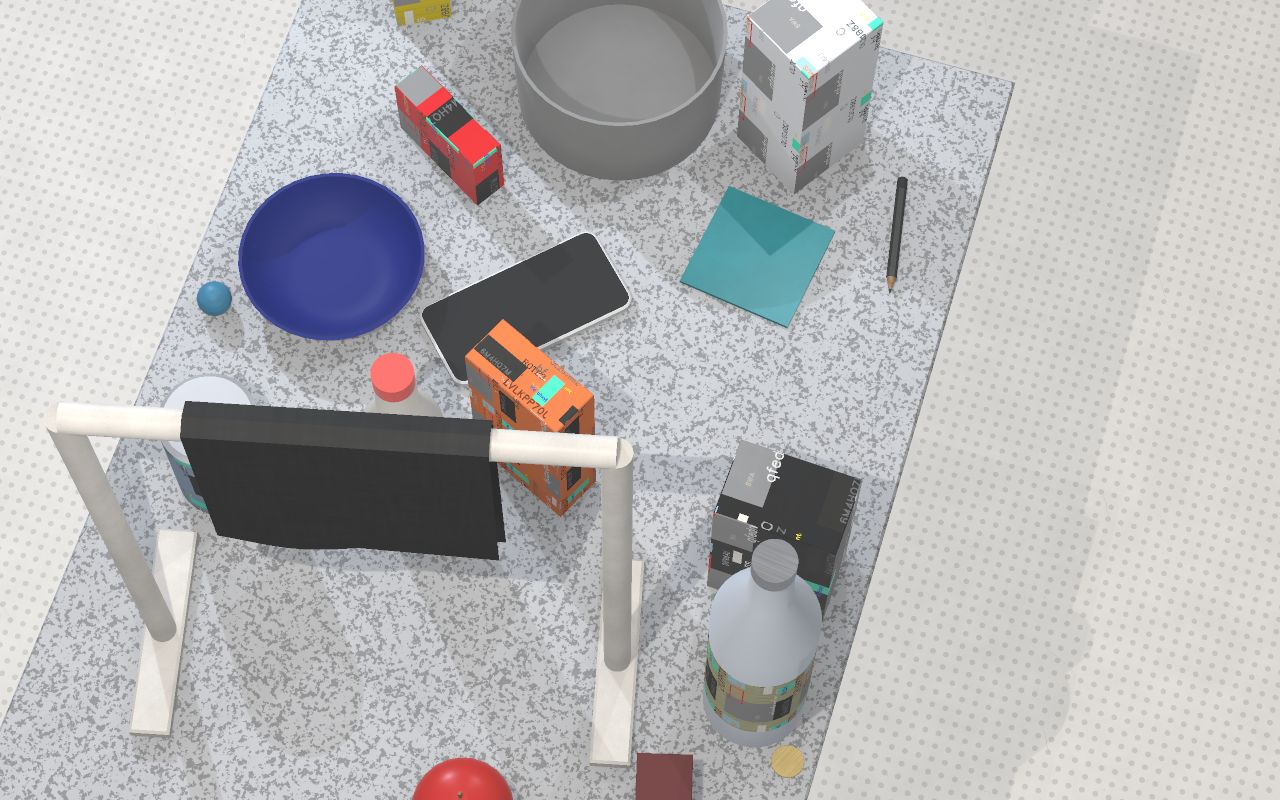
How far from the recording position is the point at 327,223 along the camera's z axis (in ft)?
7.136

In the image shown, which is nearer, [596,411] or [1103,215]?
[596,411]

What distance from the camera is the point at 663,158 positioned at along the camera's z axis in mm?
2179

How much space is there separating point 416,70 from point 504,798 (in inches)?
23.23

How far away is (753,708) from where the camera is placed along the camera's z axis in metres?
1.924

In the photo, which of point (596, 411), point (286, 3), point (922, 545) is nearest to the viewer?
point (596, 411)

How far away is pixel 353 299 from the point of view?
2.150m

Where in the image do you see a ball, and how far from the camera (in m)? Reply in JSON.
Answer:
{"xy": [214, 298], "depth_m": 2.126}

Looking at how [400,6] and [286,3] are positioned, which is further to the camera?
[286,3]

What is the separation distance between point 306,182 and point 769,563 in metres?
0.605

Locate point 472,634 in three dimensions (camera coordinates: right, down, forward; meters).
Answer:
(-0.125, 0.176, 2.047)

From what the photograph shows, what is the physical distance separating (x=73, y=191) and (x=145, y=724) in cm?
135.0

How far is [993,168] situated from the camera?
3248mm

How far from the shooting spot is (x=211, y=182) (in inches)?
127.29

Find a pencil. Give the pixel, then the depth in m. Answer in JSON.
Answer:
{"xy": [896, 231], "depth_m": 2.173}

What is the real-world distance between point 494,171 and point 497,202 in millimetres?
36

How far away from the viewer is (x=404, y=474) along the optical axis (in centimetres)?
167.2

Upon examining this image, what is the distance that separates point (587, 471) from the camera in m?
2.058

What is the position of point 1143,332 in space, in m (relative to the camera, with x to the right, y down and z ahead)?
(0.583, -0.078, 3.165)
